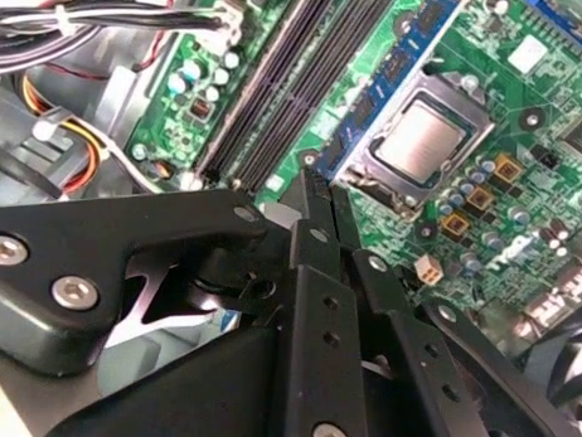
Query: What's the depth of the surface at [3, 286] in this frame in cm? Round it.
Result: approximately 7 centimetres
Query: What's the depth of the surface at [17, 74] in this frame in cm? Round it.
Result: approximately 20 centimetres
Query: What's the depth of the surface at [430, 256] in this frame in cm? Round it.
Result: approximately 28 centimetres
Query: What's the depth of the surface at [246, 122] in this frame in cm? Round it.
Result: approximately 24 centimetres
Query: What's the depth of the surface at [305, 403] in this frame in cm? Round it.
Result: approximately 7 centimetres
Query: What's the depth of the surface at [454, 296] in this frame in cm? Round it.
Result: approximately 29 centimetres
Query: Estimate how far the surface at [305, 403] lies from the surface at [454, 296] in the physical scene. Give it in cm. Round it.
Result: approximately 24 centimetres
